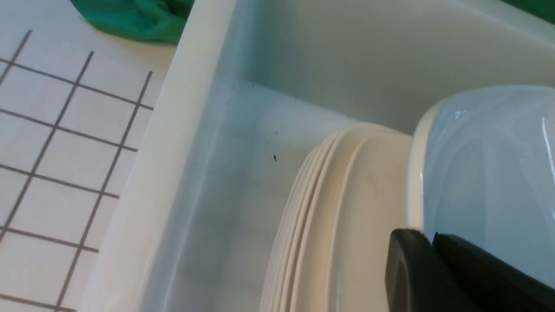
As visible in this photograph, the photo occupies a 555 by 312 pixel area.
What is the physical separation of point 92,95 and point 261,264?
190 mm

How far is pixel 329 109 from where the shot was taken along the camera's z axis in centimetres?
37.5

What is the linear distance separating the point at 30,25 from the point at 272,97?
8.18 inches

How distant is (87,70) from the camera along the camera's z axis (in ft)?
1.06

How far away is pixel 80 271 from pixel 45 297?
0.03 m

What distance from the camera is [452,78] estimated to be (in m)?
0.31

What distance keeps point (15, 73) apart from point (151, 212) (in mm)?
231

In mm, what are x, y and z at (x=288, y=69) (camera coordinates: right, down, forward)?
(8, -78, 336)

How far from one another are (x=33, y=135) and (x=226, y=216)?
15.4cm

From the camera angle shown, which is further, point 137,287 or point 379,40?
point 379,40

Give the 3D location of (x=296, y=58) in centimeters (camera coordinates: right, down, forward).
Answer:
(1.4, -8.4, 32.3)

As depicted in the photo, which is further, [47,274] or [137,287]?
[47,274]

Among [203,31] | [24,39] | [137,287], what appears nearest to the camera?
[137,287]

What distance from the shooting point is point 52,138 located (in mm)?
294

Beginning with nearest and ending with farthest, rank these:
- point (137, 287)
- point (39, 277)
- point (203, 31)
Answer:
point (137, 287) < point (203, 31) < point (39, 277)

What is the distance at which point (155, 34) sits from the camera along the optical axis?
350 millimetres

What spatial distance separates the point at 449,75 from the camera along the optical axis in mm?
311

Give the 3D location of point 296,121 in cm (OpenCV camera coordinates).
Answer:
(1.6, -3.6, 35.9)

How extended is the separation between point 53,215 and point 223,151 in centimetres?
13.0

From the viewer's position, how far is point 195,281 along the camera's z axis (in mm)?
279

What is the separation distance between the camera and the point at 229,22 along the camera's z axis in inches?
8.16

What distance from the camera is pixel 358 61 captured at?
1.029ft
